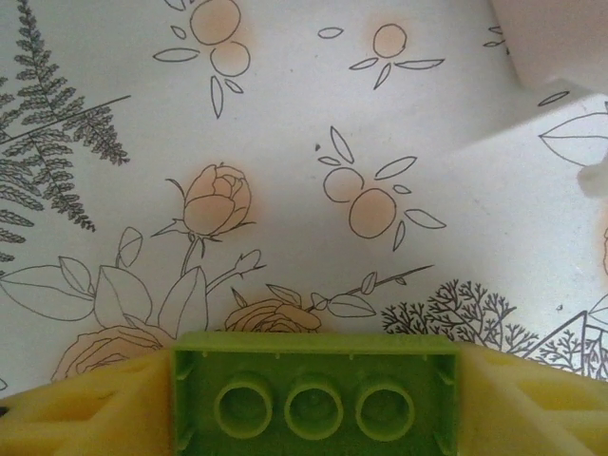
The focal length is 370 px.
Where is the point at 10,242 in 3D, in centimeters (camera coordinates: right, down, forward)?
(-7.7, 0.4, 9.5)

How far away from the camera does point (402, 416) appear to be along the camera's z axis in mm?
84

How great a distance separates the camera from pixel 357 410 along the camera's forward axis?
0.266ft

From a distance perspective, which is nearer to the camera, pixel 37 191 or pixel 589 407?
pixel 589 407

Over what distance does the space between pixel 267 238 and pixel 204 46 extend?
0.050 meters

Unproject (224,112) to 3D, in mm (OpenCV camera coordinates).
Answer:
(-21, -29, 92)

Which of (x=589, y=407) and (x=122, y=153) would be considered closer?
(x=589, y=407)

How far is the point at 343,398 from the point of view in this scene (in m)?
0.086

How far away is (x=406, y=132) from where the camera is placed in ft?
0.299

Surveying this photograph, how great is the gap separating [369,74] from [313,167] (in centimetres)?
2.7

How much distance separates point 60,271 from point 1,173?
2.9 centimetres

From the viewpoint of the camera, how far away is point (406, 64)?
90 millimetres

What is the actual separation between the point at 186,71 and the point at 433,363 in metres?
0.092

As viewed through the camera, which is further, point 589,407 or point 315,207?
point 315,207

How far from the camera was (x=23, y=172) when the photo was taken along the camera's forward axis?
0.094 meters

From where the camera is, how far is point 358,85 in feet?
0.298

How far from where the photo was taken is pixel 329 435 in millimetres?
81
